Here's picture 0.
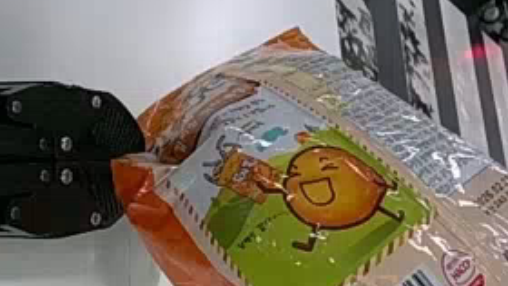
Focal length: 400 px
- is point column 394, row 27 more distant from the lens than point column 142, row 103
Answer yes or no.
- Yes.
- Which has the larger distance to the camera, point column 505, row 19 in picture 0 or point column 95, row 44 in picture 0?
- Point column 505, row 19 in picture 0.
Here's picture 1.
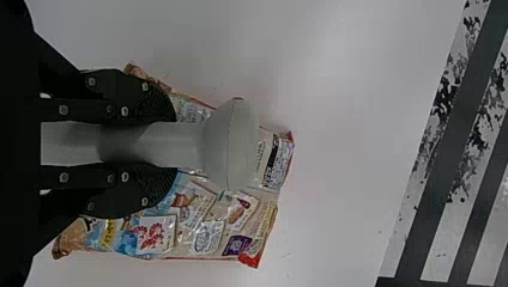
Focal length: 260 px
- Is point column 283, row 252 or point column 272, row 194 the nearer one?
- Point column 272, row 194.
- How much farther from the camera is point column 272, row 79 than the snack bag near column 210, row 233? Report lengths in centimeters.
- 6.3 centimeters.
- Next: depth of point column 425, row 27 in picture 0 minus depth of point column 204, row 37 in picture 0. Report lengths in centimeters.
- 239.5 centimeters.
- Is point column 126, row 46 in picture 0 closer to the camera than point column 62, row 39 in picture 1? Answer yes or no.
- No.
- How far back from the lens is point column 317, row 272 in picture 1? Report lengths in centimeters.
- 39.8 centimeters.
